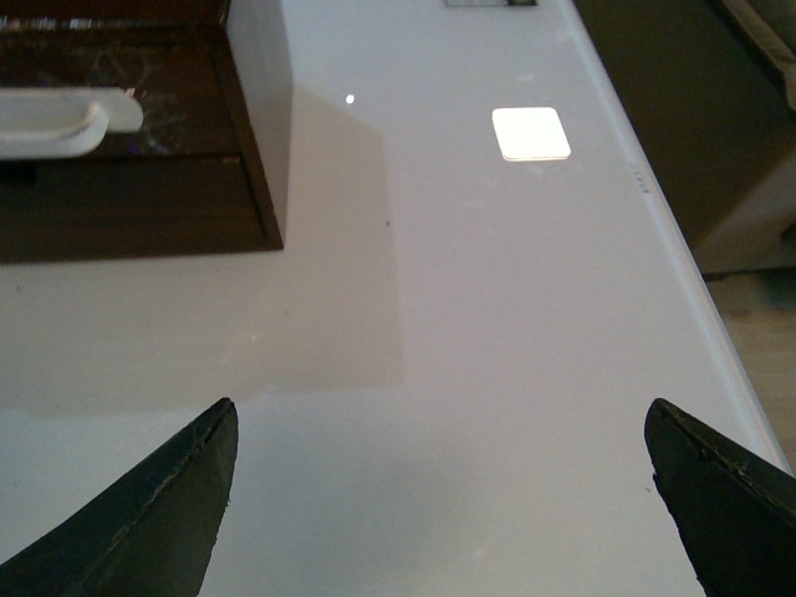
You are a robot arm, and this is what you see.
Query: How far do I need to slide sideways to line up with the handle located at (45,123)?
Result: From here, 222 mm to the left.
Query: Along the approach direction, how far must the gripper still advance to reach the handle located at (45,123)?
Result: Approximately 235 mm.
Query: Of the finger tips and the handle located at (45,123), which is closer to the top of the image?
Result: The handle located at (45,123) is nearer the top of the image than the finger tips.
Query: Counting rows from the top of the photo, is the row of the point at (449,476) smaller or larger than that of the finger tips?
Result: The row number is larger for the point at (449,476).
